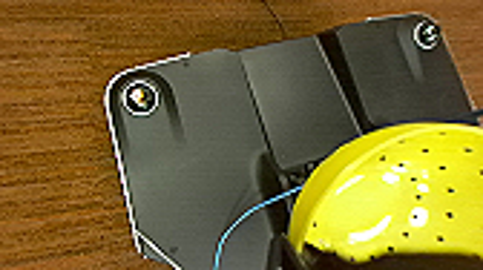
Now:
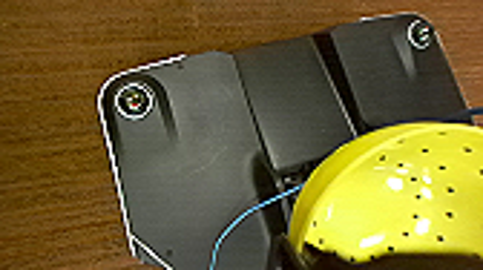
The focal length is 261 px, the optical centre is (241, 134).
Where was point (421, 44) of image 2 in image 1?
[427, 44]
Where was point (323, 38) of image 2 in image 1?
[329, 38]
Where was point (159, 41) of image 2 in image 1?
[164, 39]
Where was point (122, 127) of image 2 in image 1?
[127, 124]
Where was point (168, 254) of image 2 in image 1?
[173, 251]
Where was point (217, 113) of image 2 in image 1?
[222, 111]
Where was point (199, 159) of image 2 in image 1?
[205, 157]
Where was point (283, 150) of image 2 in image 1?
[287, 148]
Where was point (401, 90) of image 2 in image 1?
[406, 90]
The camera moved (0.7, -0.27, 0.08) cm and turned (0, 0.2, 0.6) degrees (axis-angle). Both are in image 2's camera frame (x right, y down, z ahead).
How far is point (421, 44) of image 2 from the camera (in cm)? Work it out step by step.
Match in image 1: (427, 44)
Lens distortion: small
Corrected for the turn = (427, 44) rotated by (0, -0.2, -0.6) degrees = (425, 42)
Parallax in x = 425 − 421 = 4 px, too small to triangulate
Estimated depth ≈ 51.1 cm
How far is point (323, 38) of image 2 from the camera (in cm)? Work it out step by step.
Match in image 1: (329, 38)
Lens distortion: small
Corrected for the turn = (329, 38) rotated by (0, -0.2, -0.6) degrees = (327, 37)
Parallax in x = 327 − 323 = 4 px, too small to triangulate
Estimated depth ≈ 50.7 cm
